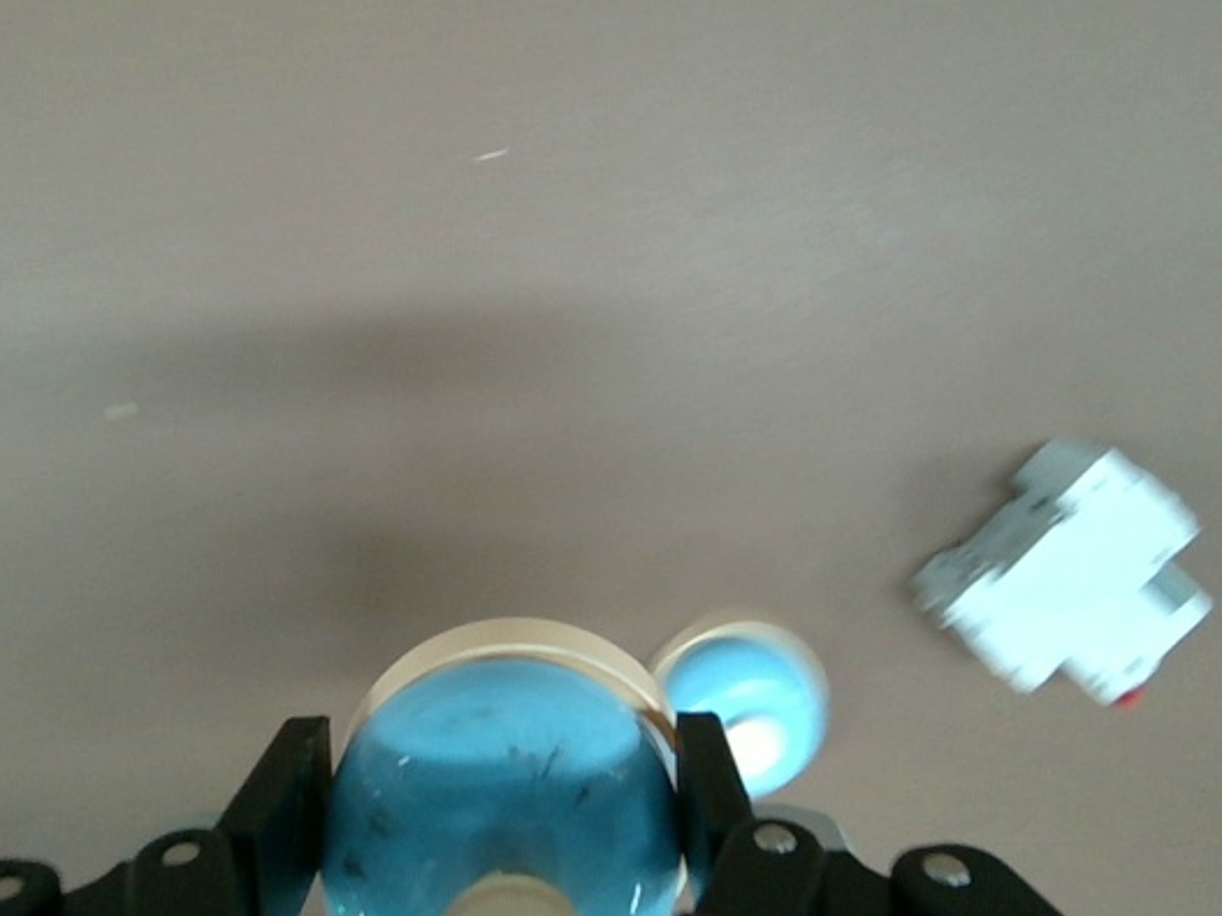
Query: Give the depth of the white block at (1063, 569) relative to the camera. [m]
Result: 0.30 metres
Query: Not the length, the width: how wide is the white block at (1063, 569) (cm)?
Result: 8 centimetres
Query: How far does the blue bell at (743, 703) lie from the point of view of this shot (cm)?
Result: 31 centimetres
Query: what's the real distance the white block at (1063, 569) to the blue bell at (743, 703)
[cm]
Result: 12 centimetres
